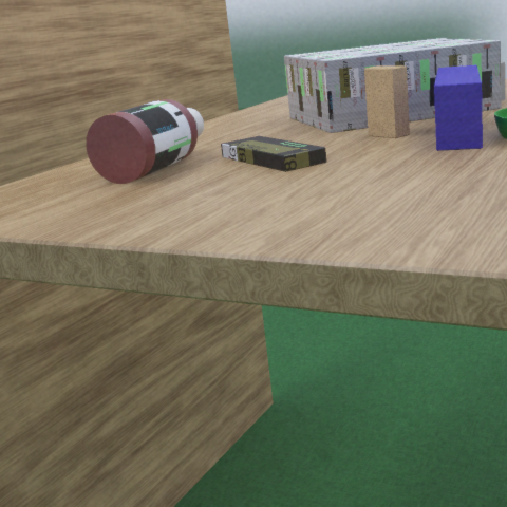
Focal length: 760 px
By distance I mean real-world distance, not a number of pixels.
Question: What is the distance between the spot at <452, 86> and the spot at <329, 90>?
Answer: 174 millimetres

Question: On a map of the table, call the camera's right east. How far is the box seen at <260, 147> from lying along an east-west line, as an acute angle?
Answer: 59°

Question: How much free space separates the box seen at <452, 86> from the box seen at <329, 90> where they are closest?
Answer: 26 millimetres

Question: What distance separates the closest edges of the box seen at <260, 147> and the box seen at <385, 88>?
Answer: 99 millimetres

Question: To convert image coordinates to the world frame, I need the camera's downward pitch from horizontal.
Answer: 18°

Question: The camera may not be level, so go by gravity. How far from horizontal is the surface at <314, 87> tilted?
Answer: 90°

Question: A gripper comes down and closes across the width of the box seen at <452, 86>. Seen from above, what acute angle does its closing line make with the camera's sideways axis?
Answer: 17°

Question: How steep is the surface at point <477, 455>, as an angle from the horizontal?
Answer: 0°

